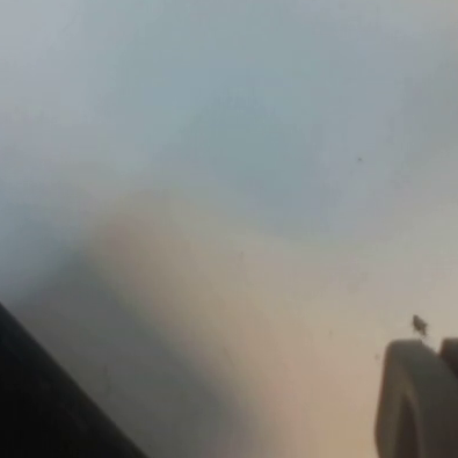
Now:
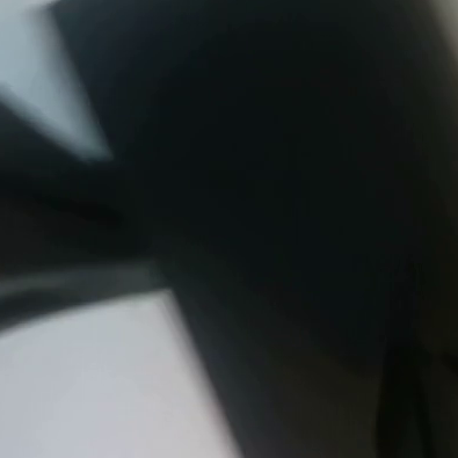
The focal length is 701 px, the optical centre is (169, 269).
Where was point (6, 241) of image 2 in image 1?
out of view
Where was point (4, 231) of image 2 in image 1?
out of view
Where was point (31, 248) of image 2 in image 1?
out of view
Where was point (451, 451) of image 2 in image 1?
on the gripper
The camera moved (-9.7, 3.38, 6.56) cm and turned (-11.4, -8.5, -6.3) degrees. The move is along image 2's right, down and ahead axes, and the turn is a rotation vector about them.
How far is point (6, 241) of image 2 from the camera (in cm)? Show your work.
Match in image 1: out of view, so can't triangulate
Estimated depth ≈ 16.2 cm
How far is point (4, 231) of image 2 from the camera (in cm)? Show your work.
Match in image 1: out of view, so can't triangulate
Estimated depth ≈ 16.2 cm
